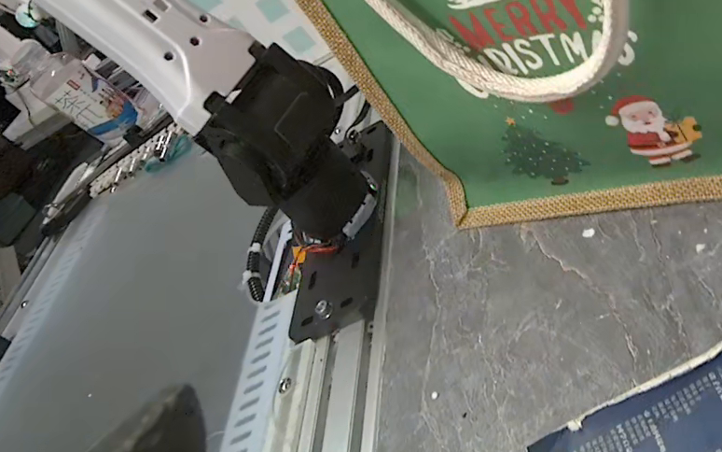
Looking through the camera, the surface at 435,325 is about 42.2 centimeters away.
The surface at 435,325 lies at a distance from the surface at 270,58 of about 20.7 centimeters.
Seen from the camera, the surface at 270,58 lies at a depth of 46.2 centimeters.
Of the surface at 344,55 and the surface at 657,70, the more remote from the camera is the surface at 344,55.
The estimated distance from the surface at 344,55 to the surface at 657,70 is 18.4 centimeters.
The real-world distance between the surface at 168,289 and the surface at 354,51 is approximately 37.0 centimeters.
